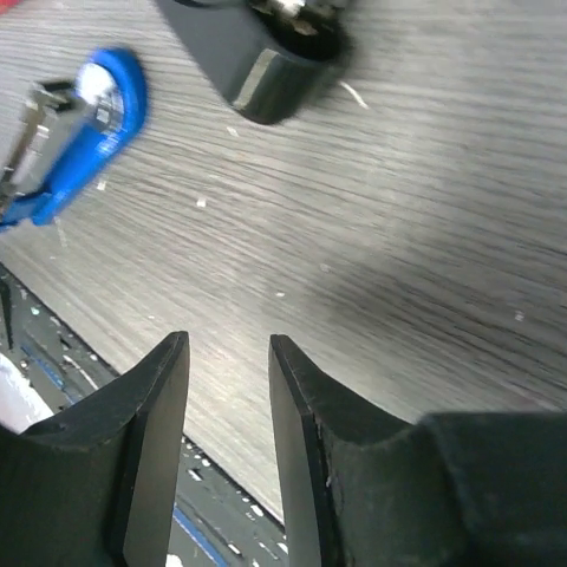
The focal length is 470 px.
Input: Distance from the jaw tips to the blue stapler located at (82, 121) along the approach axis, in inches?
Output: 4.1 inches.
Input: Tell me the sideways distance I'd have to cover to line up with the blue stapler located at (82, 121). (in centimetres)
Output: Left by 6.5 centimetres.
